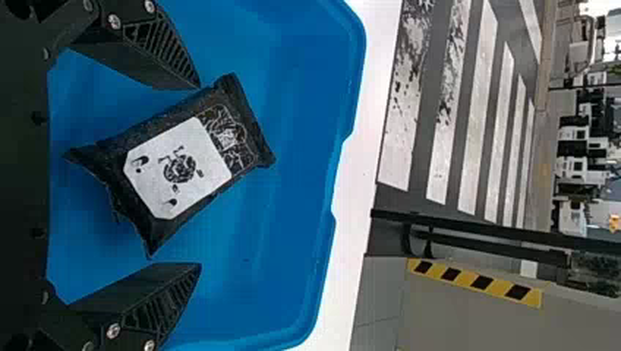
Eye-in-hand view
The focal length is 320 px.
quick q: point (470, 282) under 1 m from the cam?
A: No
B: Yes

A

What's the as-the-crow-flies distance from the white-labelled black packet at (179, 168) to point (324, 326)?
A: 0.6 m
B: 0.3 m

B

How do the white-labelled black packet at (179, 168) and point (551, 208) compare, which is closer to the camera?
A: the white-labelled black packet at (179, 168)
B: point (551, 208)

A

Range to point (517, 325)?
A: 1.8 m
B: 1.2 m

A

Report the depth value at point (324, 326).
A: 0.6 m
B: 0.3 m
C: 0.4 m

C

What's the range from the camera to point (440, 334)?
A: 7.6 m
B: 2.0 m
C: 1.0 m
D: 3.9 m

B

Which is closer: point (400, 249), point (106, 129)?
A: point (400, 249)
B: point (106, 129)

B

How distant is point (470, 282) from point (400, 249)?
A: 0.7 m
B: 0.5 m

B

